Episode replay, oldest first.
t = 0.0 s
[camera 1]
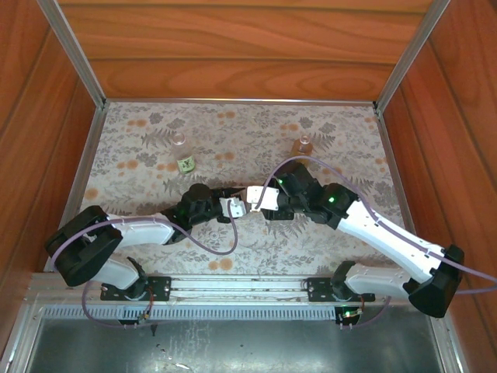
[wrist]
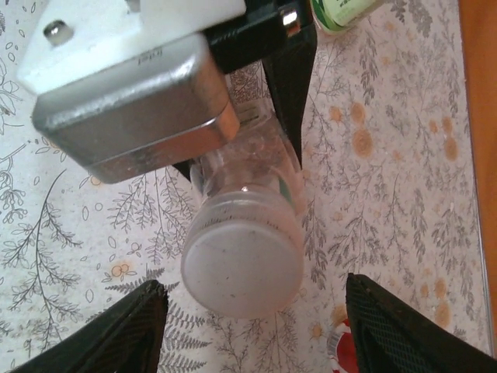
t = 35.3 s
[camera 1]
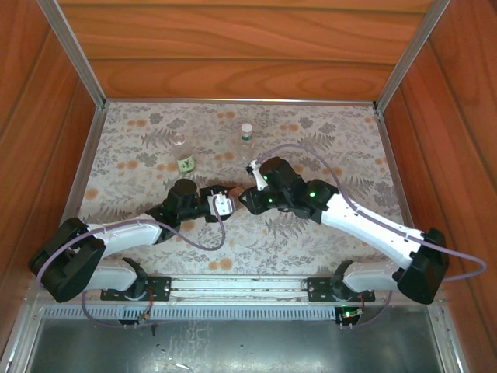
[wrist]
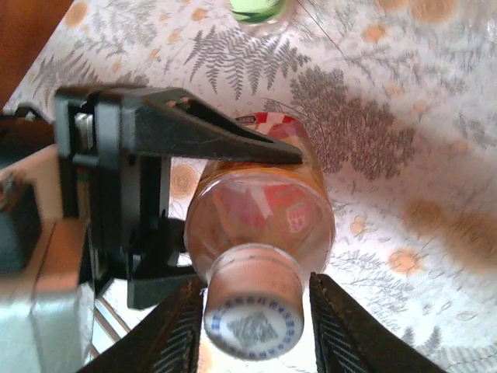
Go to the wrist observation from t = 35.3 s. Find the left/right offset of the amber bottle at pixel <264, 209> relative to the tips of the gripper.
Right 0.3 cm
